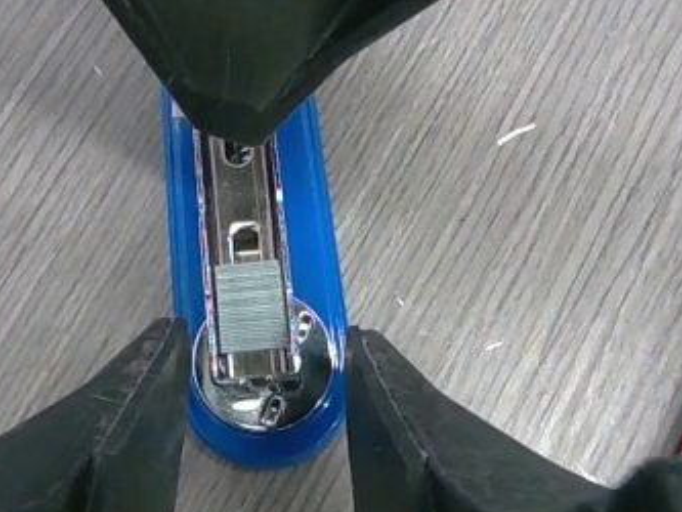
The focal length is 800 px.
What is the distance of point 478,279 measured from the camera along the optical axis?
0.581ft

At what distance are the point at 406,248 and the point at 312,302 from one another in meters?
0.032

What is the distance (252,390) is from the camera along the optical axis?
14.4 centimetres

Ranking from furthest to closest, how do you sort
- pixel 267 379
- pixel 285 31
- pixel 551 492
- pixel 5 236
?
pixel 5 236
pixel 267 379
pixel 285 31
pixel 551 492

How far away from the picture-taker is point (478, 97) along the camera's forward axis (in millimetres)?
188

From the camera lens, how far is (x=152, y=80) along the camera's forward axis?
0.186 meters

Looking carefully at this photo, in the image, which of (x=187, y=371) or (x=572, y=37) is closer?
(x=187, y=371)

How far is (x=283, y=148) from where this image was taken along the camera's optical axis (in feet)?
0.569

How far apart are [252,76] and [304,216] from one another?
0.056m

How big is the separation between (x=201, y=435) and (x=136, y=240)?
0.046m

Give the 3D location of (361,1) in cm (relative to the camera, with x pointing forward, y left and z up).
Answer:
(10.0, -0.2, 3.2)

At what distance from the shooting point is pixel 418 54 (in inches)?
7.48

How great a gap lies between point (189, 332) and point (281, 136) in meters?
0.047

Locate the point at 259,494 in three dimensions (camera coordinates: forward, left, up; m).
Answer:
(0.165, 0.017, -0.049)

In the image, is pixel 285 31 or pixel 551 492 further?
pixel 285 31

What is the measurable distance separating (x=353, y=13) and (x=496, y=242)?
0.088 metres

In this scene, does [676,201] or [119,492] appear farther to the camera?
[676,201]

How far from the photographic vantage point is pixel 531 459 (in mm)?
86

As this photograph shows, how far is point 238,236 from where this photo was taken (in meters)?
0.149

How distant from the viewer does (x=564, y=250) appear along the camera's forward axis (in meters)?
0.179

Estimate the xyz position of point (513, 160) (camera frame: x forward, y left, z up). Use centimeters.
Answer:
(18.4, -3.8, 2.1)

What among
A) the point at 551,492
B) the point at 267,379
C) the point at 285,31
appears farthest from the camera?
the point at 267,379

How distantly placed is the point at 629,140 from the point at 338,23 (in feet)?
0.344
